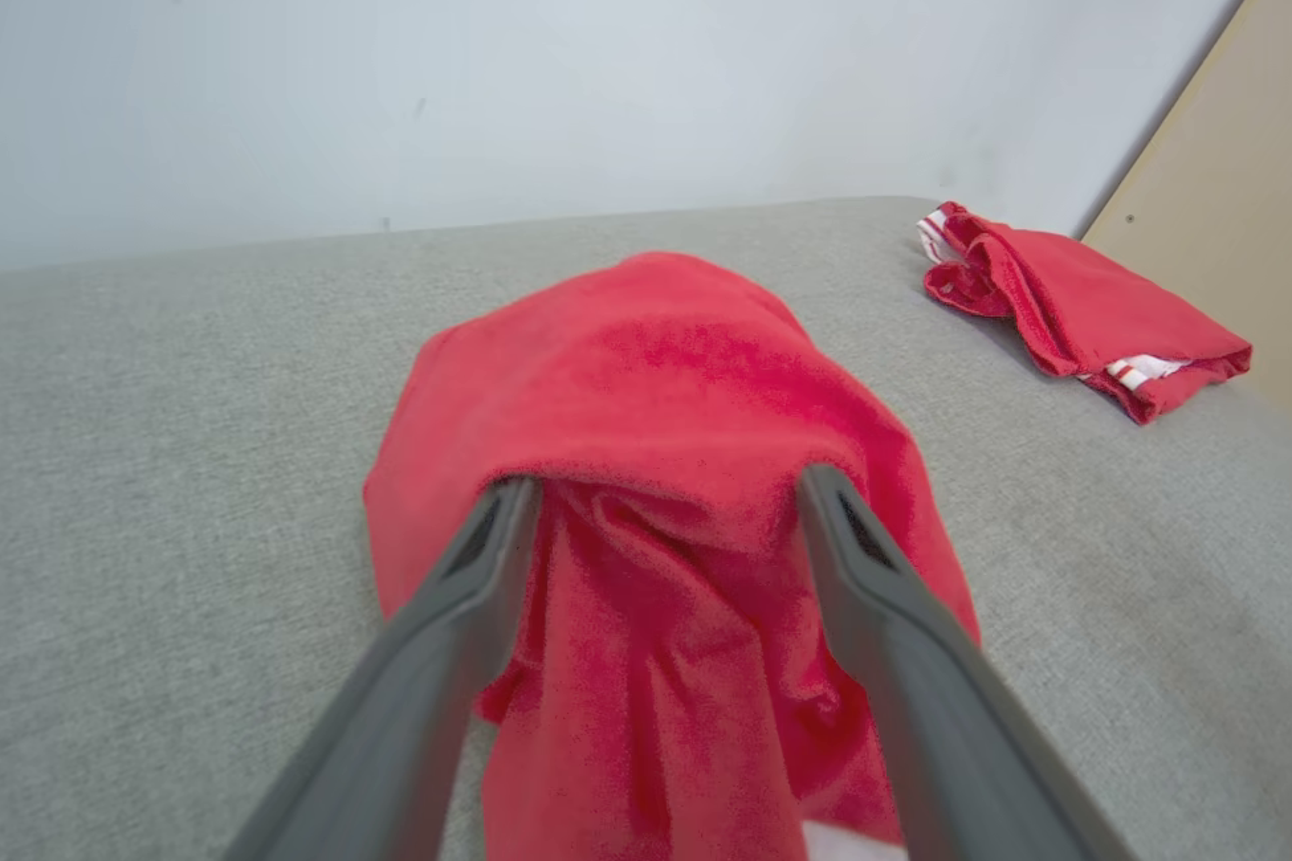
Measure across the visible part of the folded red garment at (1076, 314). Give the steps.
Physical size ~ 18.7 cm
Edge pixels: (920, 229), (1206, 386)
Size in the image = sqrt((1206 - 920)**2 + (386 - 229)**2) = 326 px
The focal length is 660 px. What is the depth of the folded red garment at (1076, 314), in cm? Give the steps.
Distance from the camera = focal length * physical size / size in the image = 660 * 18.7 / 326 = 37.9 cm
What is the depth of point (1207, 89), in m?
1.01
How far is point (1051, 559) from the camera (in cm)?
23.9
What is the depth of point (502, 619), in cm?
8.1
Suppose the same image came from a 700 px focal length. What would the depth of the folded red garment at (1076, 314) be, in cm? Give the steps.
Distance from the camera = focal length * physical size / size in the image = 700 * 18.7 / 326 = 40.2 cm
